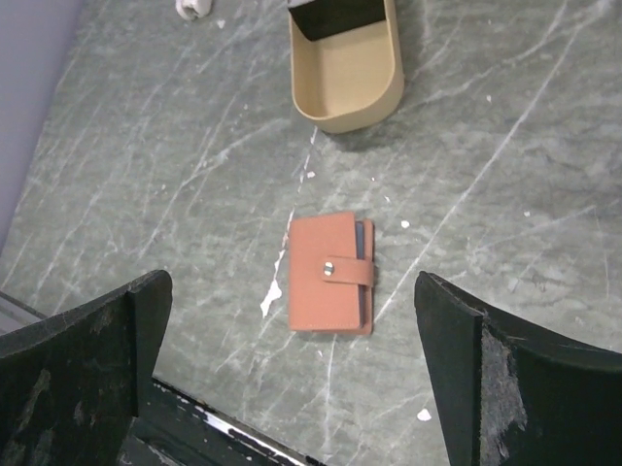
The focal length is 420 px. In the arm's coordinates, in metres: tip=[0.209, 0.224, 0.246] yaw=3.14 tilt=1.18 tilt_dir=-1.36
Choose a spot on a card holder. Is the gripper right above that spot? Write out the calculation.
Card holder: pixel (329, 240)
Going straight down, the gripper lands at: (430, 317)
Error right in the image: about -0.082 m
Error up in the image: about 0.071 m
Image right, in the arm's axes = (cos(yaw), sin(yaw)) = (cos(3.14), sin(3.14)) = (-1.000, 0.002)
Image up, in the arm's axes = (-sin(yaw), cos(yaw)) = (-0.002, -1.000)
Move = error right * image right + error up * image up = -0.082 * (-1.000, 0.002) + 0.071 * (-0.002, -1.000) = (0.082, -0.071) m
New position = tip + move = (0.209, 0.224) + (0.082, -0.071) = (0.291, 0.153) m
Distance to move = sqrt(0.082^2 + (-0.071)^2) = 0.108 m
Lined up (within 0.02 m)? 0.108 >= 0.02, so no
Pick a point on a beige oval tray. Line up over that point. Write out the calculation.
Beige oval tray: pixel (347, 68)
Going straight down, the gripper lands at: (430, 317)
Error right in the image: about -0.063 m
Error up in the image: about 0.252 m
Image right, in the arm's axes = (cos(yaw), sin(yaw)) = (cos(3.14), sin(3.14)) = (-1.000, 0.002)
Image up, in the arm's axes = (-sin(yaw), cos(yaw)) = (-0.002, -1.000)
Move = error right * image right + error up * image up = -0.063 * (-1.000, 0.002) + 0.252 * (-0.002, -1.000) = (0.062, -0.252) m
New position = tip + move = (0.209, 0.224) + (0.062, -0.252) = (0.271, -0.028) m
Distance to move = sqrt(0.062^2 + (-0.252)^2) = 0.260 m
Already lined up (within 0.02 m)? 0.260 >= 0.02, so no
